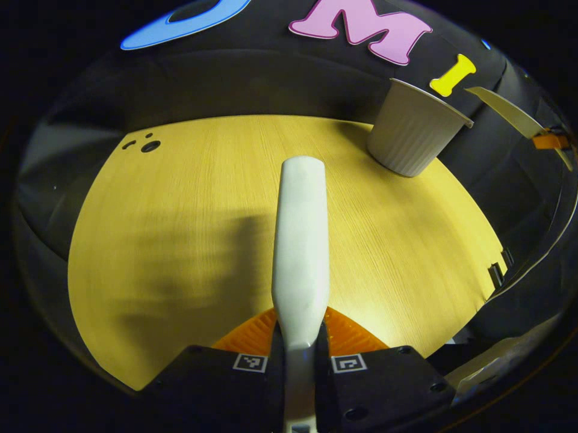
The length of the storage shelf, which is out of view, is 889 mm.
How far away from the viewer does the garbage bin at (x=415, y=129) sit in m? Roughly is fine.
0.32 m
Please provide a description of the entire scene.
The wide-angle view shows a light wood-grain surface surrounded by dark material, on which a ribbed pale container stands. Colorful letters are displayed on the dark backdrop behind it. In the foreground, a gripper with orange parts and black-and-white square markers holds a white elongated object.
Find the distance between the point at (x=445, y=322) and the camera. [m] Roughly is fine.
0.21 m
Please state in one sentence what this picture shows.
A gripper holds a smooth white elongated object above a light wooden surface, with a ribbed pale container and colorful letters in the background.
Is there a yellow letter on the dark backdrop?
Yes, there is a yellow letter on the dark backdrop.
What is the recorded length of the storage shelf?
889 mm.
